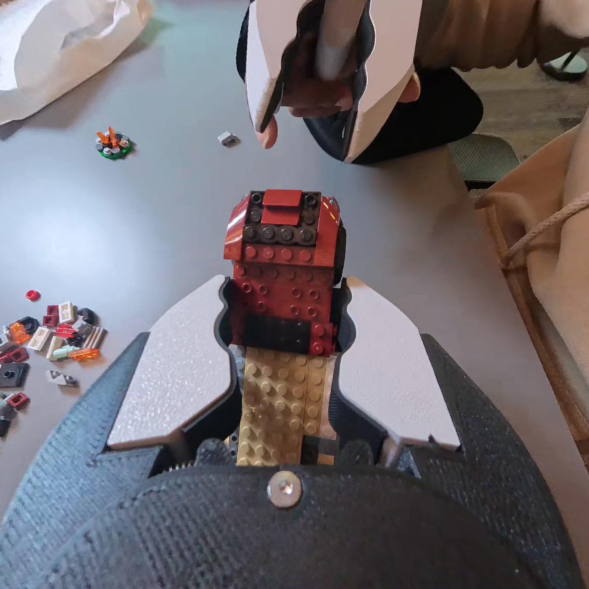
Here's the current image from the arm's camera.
am i right that the surface at [0, 258] is further from camera than the surface at [418, 407]
Answer yes or no.
Answer:
yes
distance the surface at [223, 203] and the surface at [565, 485]
(Unit: m) Round it.
Answer:
0.32 m
Is the surface at [318, 216] in excess of 0.06 m from the lens? Answer yes or no.
Answer:
yes
If you measured straight from the surface at [418, 407] to the surface at [0, 258] with a ruler, what would you get? (Unit: m) Round it.
Answer:
0.32 m
Depth of the surface at [223, 203] from the viewer? (Unit: m) Round it.
Answer:
0.26 m
More than 0.47 m between the camera and the surface at [51, 363]? Answer yes or no.
Answer:
no
What's the camera's distance to the surface at [565, 485]? (Unit: m) Round it.
Answer:
0.17 m
